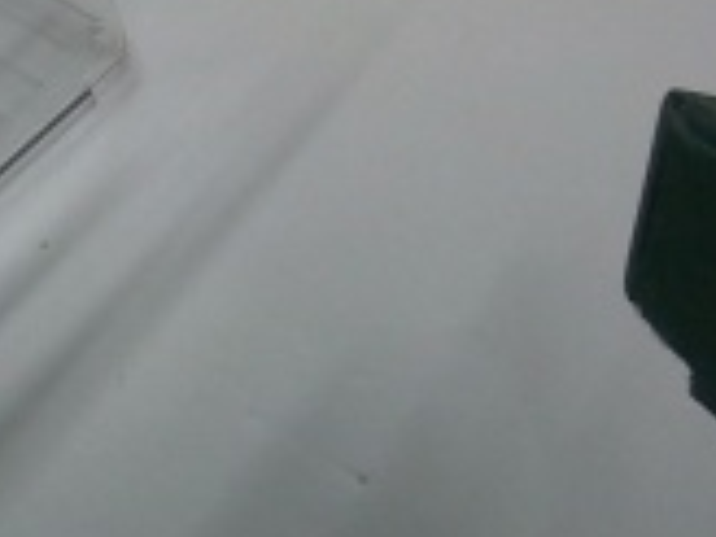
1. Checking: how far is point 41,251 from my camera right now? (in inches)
Roughly 6.3 in from the viewpoint.
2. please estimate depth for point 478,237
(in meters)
About 0.156 m from the camera.
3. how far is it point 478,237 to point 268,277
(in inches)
1.3 in or so.
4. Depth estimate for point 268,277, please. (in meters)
Around 0.154 m.
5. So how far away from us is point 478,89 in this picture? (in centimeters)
That's 17.3 cm.
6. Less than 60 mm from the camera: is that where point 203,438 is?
no
